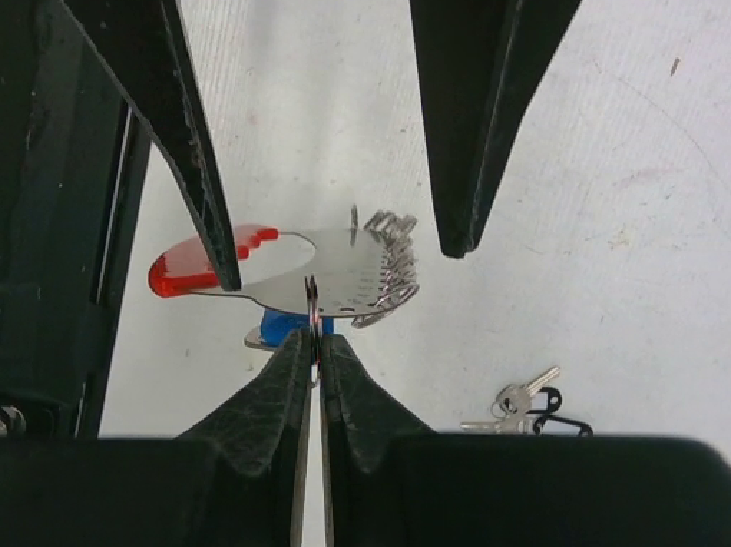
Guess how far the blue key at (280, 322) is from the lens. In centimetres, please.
14.9 cm

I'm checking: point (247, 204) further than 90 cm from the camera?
Nope

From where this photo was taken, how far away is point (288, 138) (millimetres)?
403 mm

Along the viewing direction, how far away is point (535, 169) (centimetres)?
41.7 cm

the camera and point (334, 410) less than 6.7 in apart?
Yep

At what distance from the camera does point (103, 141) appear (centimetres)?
39.8 cm

